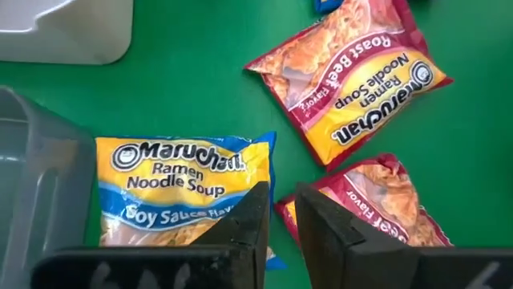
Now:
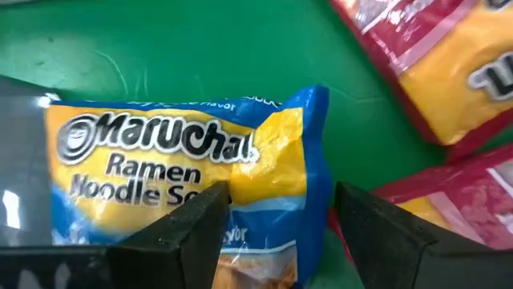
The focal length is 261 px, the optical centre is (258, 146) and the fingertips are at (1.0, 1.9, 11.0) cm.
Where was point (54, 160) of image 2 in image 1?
[111, 169]
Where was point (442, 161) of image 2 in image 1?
[325, 172]
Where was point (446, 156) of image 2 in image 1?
[326, 170]
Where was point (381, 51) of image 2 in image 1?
[296, 120]
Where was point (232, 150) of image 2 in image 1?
[222, 165]
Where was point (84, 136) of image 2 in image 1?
[133, 154]
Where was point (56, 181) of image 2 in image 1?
[114, 181]
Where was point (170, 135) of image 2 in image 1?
[189, 152]
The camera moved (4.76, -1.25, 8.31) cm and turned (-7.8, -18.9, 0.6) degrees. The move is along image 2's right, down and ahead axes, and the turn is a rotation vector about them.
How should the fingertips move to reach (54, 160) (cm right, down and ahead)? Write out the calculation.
In image 1: (111, 169)
Lens distortion: small
Without the rotation = (111, 169) rotated by (7.8, 18.9, -0.6) degrees = (210, 133)
Parallax in x = 210 − 54 = 156 px
Pixels from centre = 210 − 258 = -48 px
Depth = (focal length × move right − pixels from centre × move ahead) ÷ parallax = (261 × 4.76 − (-48) × 8.31) ÷ 156 = (1242.36 − (-398.88)) ÷ 156 = 1641.24 ÷ 156 = 10.5 cm
Right of the camera = (x − centre x) × depth ÷ focal length = (54 − 258) × 10.5 ÷ 261 = -8.2 cm
Down from the camera = (y − centre y) × depth ÷ focal length = (160 − 146) × 10.5 ÷ 261 = 0.6 cm
Offset = (right, down, depth) − fingertips = (-8.2, 0.6, 10.5) − (1.0, 1.9, 11.0) = (-9.2, -1.3, -0.5) cm
Between the fingers? no
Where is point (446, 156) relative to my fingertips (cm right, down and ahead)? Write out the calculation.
In image 1: (326, 170)
Lens distortion: small
Without the rotation = (326, 170) rotated by (7.8, 18.9, -0.6) degrees = (431, 134)
Parallax in y = 134 − 156 = -22 px
Pixels from centre = 134 − 146 = -12 px
Depth = (focal length × move down − pixels from centre × move ahead) ÷ parallax = (261 × (-1.25) − (-12) × 8.31) ÷ (-22) = (-326.25 − (-99.72)) ÷ (-22) = -226.53 ÷ (-22) = 10.3 cm
Right of the camera = (x − centre x) × depth ÷ focal length = (446 − 258) × 10.3 ÷ 261 = 7.4 cm
Down from the camera = (y − centre y) × depth ÷ focal length = (156 − 146) × 10.3 ÷ 261 = 0.4 cm
Offset = (right, down, depth) − fingertips = (7.4, 0.4, 10.3) − (1.0, 1.9, 11.0) = (6.4, -1.5, -0.7) cm
Between the fingers? no
